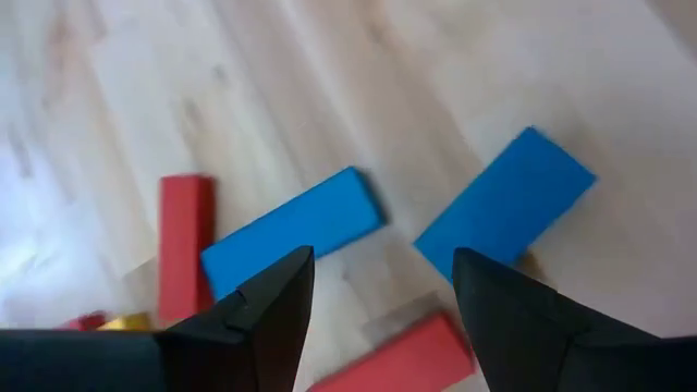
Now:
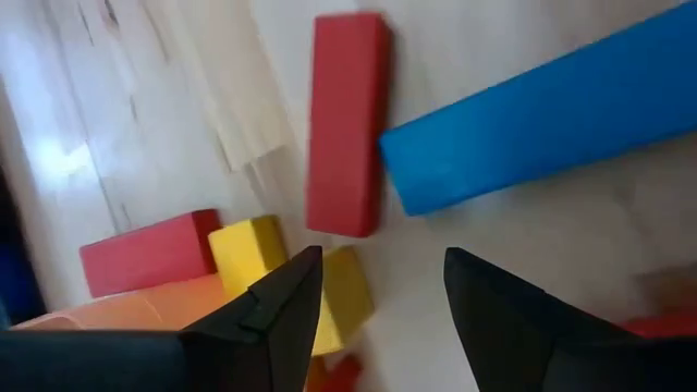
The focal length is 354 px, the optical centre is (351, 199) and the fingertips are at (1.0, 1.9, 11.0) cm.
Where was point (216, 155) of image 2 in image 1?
[103, 269]
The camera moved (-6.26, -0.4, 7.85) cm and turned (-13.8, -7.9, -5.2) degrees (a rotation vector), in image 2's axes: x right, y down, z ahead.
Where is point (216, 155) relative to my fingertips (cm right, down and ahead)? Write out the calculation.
In image 1: (103, 269)
Lens distortion: too large to triangulate
Depth by eye ≈ 16.5 cm
Right of the camera = (x − centre x) × depth ÷ focal length = (216 − 351) × 16.5 ÷ 354 = -6.3 cm
Down from the camera = (y − centre y) × depth ÷ focal length = (155 − 199) × 16.5 ÷ 354 = -2.1 cm
Offset = (right, down, depth) − fingertips = (-6.3, -2.1, 16.5) − (1.0, 1.9, 11.0) = (-7.3, -4.0, 5.5) cm
Between the fingers? no
